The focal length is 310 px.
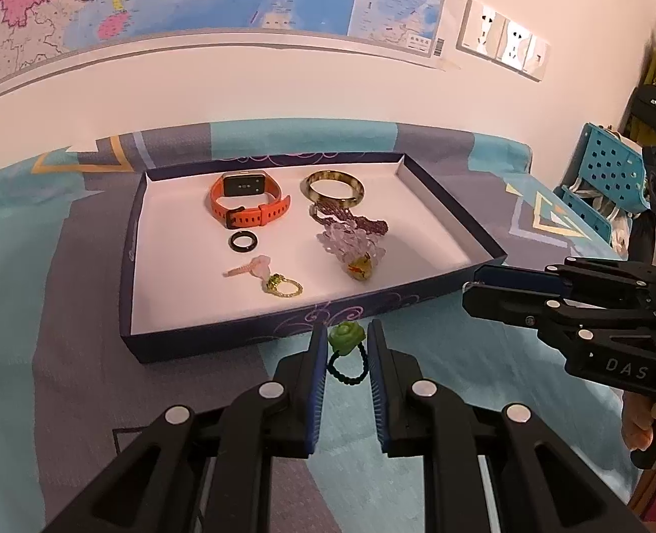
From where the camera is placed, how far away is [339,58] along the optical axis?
1.051ft

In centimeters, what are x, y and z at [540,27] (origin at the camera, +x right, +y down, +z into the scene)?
(38.8, -43.9, 33.7)

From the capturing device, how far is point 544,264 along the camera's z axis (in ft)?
0.964

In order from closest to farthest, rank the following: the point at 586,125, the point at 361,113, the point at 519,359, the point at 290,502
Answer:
the point at 290,502, the point at 519,359, the point at 361,113, the point at 586,125

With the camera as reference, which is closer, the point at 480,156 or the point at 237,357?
the point at 237,357

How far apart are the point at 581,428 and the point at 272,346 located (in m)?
0.246

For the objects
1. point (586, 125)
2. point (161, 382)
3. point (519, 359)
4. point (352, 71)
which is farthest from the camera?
point (586, 125)

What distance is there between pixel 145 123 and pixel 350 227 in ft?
0.875

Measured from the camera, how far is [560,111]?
1.681ft

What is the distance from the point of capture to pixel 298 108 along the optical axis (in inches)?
13.81

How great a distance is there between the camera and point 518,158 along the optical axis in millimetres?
528

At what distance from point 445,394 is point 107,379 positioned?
0.186 metres

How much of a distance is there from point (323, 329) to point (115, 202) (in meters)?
0.271

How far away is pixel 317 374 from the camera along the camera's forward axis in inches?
3.62

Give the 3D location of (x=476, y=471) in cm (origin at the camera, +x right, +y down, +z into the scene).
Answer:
(3.0, 4.3, 4.9)

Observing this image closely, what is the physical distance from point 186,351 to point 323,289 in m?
0.106

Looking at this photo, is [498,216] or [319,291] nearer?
[319,291]

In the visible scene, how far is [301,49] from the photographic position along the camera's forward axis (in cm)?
29.7

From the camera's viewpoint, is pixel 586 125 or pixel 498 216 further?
pixel 586 125

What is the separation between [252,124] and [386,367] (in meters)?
0.331

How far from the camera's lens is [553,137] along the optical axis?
1.860ft

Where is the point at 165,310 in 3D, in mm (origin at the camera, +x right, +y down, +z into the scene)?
(-110, 31, 188)

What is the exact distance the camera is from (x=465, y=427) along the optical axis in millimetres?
63
